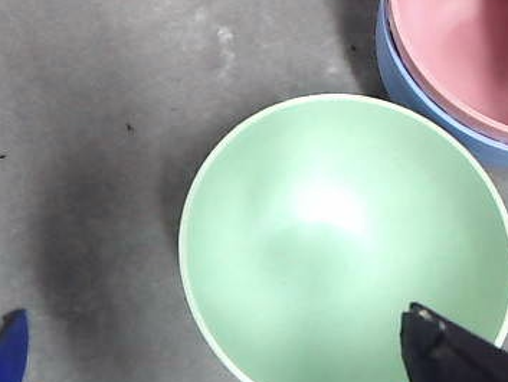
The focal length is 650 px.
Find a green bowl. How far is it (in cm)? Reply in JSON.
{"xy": [348, 257], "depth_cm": 36.1}
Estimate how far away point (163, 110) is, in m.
0.396
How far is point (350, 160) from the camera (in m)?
0.351
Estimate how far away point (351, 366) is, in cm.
32.0
